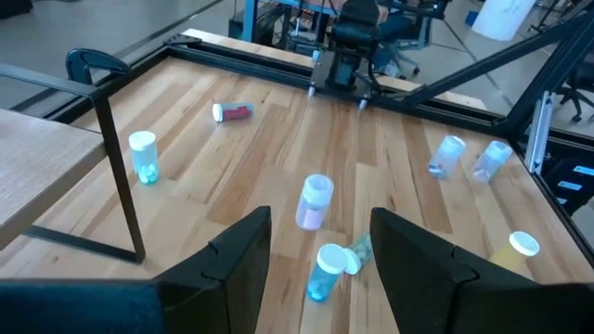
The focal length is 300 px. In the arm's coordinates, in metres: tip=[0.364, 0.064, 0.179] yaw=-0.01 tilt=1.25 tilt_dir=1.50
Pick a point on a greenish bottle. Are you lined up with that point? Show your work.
Greenish bottle: at (357, 254)
Where the gripper would land, going straight down: below the picture
Error right in the picture ≈ 0.083 m
Error up in the picture ≈ 0.120 m
Picture right, in the arm's axes = (cos(yaw), sin(yaw)) = (cos(-0.01), sin(-0.01)) = (1.000, -0.010)
Picture up, in the arm's axes = (-sin(yaw), cos(yaw)) = (0.010, 1.000)
Move = error right * picture right + error up * picture up = 0.083 * (1.000, -0.010) + 0.120 * (0.010, 1.000) = (0.084, 0.119) m
New position = tip + move = (0.364, 0.064) + (0.084, 0.119) = (0.448, 0.183) m
Length of the move = sqrt(0.084^2 + 0.119^2) = 0.146 m
Lined up (within 0.02 m)? 0.146 >= 0.02, so no
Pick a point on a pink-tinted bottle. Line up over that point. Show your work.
Pink-tinted bottle: at (314, 201)
Where the gripper would land, going straight down: below the picture
Error right in the picture ≈ 0.029 m
Error up in the picture ≈ 0.155 m
Picture right, in the arm's axes = (cos(yaw), sin(yaw)) = (cos(-0.01), sin(-0.01)) = (1.000, -0.010)
Picture up, in the arm's axes = (-sin(yaw), cos(yaw)) = (0.010, 1.000)
Move = error right * picture right + error up * picture up = 0.029 * (1.000, -0.010) + 0.155 * (0.010, 1.000) = (0.031, 0.155) m
New position = tip + move = (0.364, 0.064) + (0.031, 0.155) = (0.395, 0.219) m
Length of the move = sqrt(0.031^2 + 0.155^2) = 0.158 m
Lined up before the move (within 0.02 m)? 0.158 >= 0.02, so no
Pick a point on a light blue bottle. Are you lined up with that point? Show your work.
Light blue bottle: at (144, 155)
Where the gripper would land, going straight down: below the picture
Error right in the picture ≈ -0.161 m
Error up in the picture ≈ 0.196 m
Picture right, in the arm's axes = (cos(yaw), sin(yaw)) = (cos(-0.01), sin(-0.01)) = (1.000, -0.010)
Picture up, in the arm's axes = (-sin(yaw), cos(yaw)) = (0.010, 1.000)
Move = error right * picture right + error up * picture up = -0.161 * (1.000, -0.010) + 0.196 * (0.010, 1.000) = (-0.159, 0.198) m
New position = tip + move = (0.364, 0.064) + (-0.159, 0.198) = (0.205, 0.262) m
Length of the move = sqrt((-0.159)^2 + 0.198^2) = 0.254 m
Lined up (within 0.02 m)? 0.254 >= 0.02, so no
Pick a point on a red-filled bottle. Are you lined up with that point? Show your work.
Red-filled bottle: at (235, 112)
Where the gripper would land, going straight down: below the picture
Error right in the picture ≈ -0.088 m
Error up in the picture ≈ 0.367 m
Picture right, in the arm's axes = (cos(yaw), sin(yaw)) = (cos(-0.01), sin(-0.01)) = (1.000, -0.010)
Picture up, in the arm's axes = (-sin(yaw), cos(yaw)) = (0.010, 1.000)
Move = error right * picture right + error up * picture up = -0.088 * (1.000, -0.010) + 0.367 * (0.010, 1.000) = (-0.084, 0.368) m
New position = tip + move = (0.364, 0.064) + (-0.084, 0.368) = (0.280, 0.432) m
Length of the move = sqrt((-0.084)^2 + 0.368^2) = 0.377 m
Lined up (within 0.02 m)? 0.377 >= 0.02, so no
